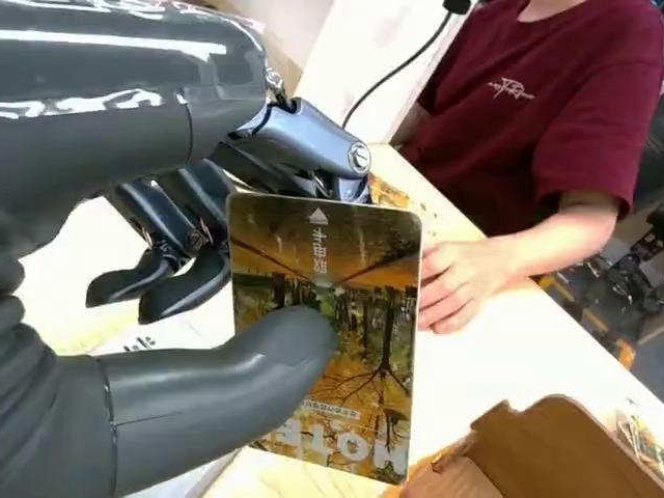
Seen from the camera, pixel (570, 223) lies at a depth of 0.490m.
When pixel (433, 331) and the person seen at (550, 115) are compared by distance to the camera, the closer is pixel (433, 331).
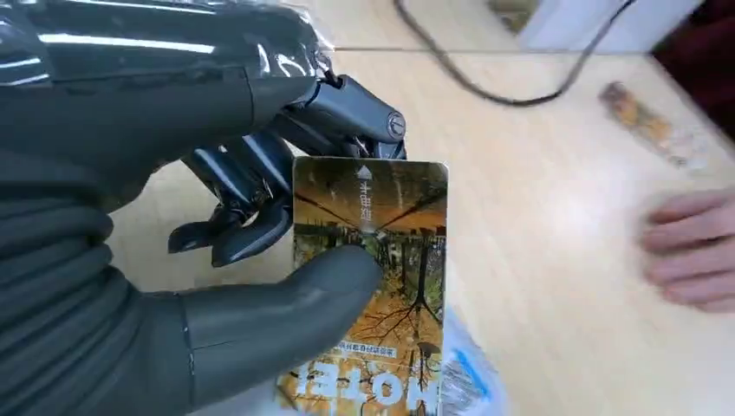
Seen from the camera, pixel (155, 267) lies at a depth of 0.171m.
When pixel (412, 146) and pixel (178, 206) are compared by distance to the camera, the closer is pixel (178, 206).
